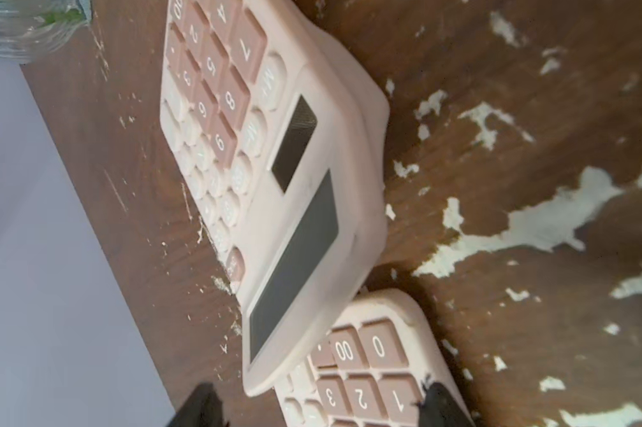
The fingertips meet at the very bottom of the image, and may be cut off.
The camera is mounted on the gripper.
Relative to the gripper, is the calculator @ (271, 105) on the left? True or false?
true
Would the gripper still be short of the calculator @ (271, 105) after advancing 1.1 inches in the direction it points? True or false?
true
